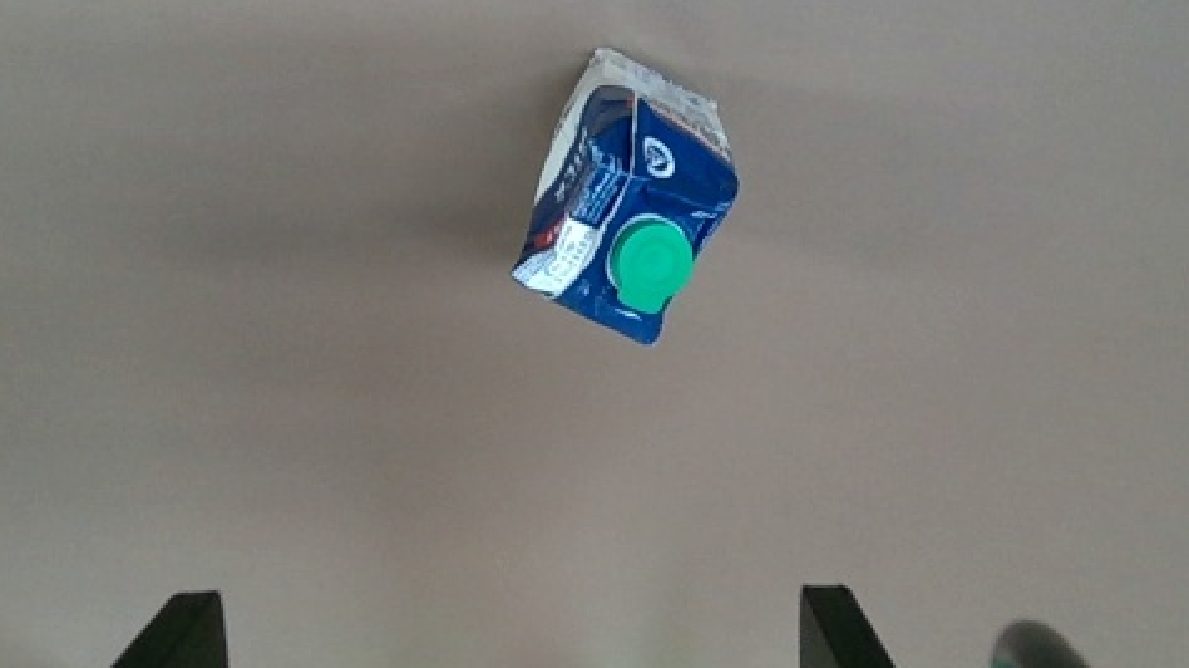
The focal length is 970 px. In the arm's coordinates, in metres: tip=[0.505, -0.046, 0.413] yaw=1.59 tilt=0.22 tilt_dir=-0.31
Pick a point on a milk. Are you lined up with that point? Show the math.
Milk: at (628, 194)
Where the gripper would land: (584, 228)
Gap right in the image ≈ 0.016 m
Gap up in the image ≈ 0.013 m
Image right, in the arm's axes = (cos(yaw), sin(yaw)) = (cos(1.59), sin(1.59)) = (-0.019, 1.000)
Image up, in the arm's axes = (-sin(yaw), cos(yaw)) = (-1.000, -0.019)
Move = gap right × image right + gap up × image up = 0.016 × (-0.019, 1.000) + 0.013 × (-1.000, -0.019) = (-0.013, 0.016) m
New position = tip + move = (0.505, -0.046) + (-0.013, 0.016) = (0.492, -0.030) m
Distance to move = √((-0.013)² + 0.016²) = 0.021 m
Lined up (within 0.02 m)? 0.021 ≥ 0.02, so no
